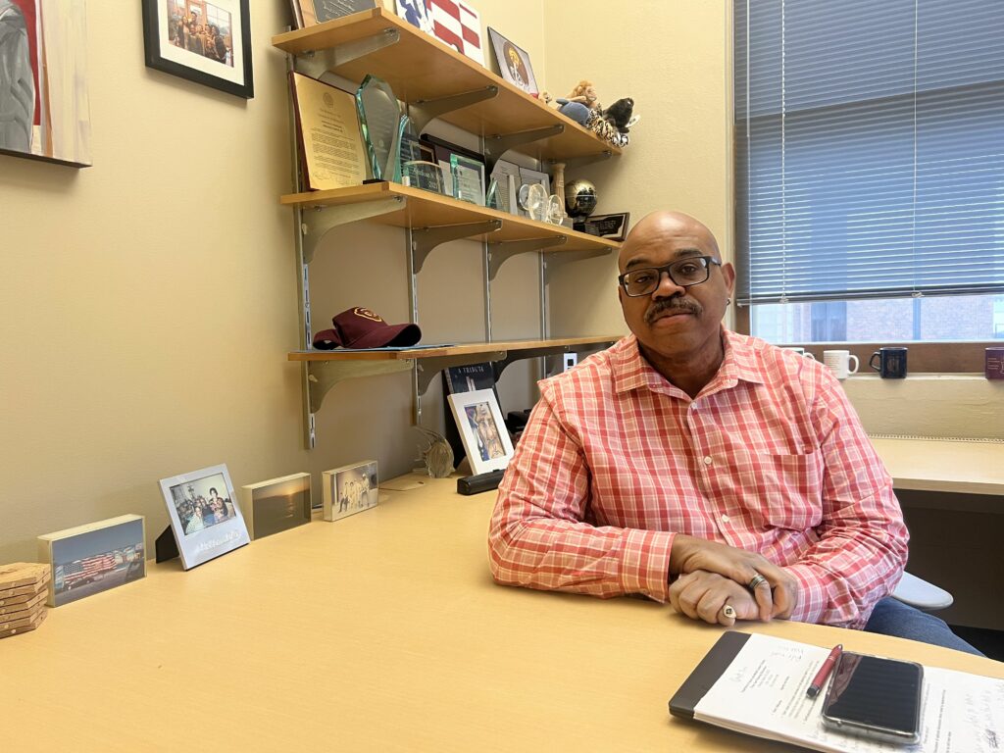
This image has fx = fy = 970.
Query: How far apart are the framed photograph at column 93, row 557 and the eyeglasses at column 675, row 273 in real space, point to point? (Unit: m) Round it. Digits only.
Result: 1.0
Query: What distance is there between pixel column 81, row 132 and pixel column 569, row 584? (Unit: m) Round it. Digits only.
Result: 1.0
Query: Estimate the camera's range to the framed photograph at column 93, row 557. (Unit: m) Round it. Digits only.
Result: 1.4
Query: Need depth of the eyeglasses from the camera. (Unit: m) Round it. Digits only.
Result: 1.6
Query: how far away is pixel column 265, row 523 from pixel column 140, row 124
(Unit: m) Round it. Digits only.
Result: 0.7
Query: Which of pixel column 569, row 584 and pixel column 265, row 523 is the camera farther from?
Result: pixel column 265, row 523
